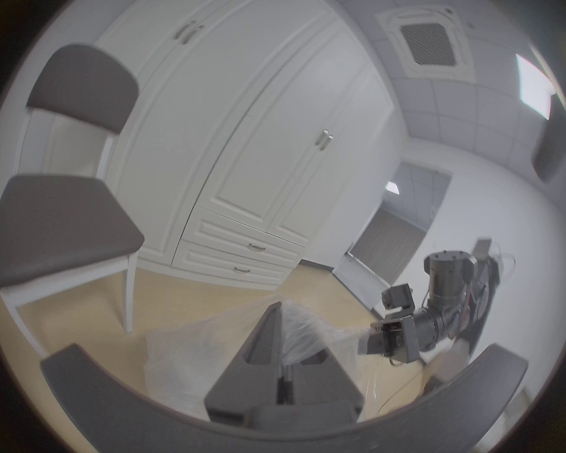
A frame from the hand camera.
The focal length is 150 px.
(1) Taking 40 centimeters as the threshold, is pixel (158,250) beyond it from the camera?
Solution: Yes.
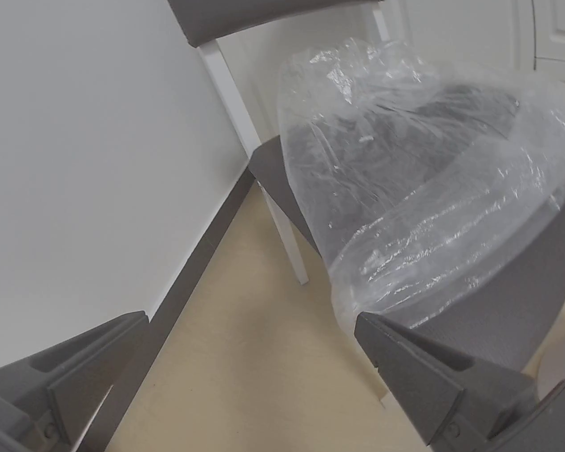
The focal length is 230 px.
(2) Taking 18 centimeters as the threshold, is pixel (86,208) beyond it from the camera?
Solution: Yes.
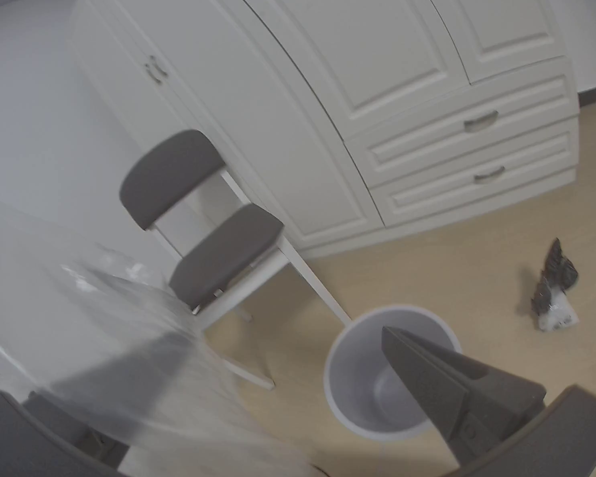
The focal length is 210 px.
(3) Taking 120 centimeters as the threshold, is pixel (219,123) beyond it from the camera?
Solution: No.
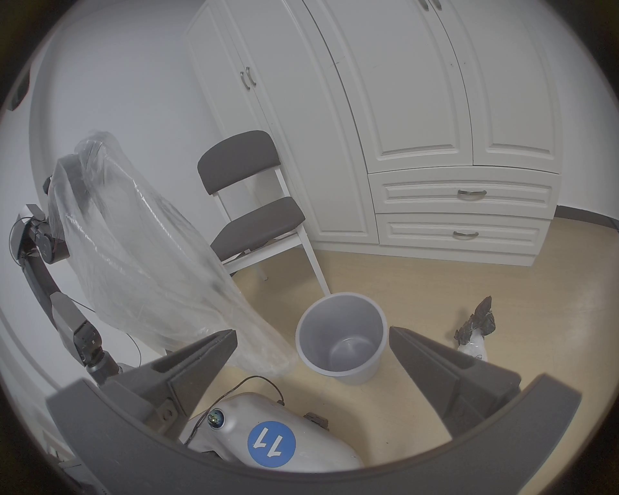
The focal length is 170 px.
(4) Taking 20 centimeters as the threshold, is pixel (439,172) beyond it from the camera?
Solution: Yes.
